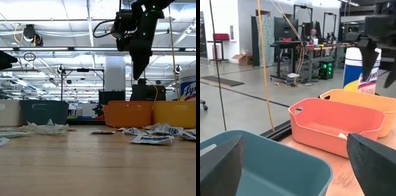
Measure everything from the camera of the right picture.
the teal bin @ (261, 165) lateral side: left
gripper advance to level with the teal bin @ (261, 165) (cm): 19.3
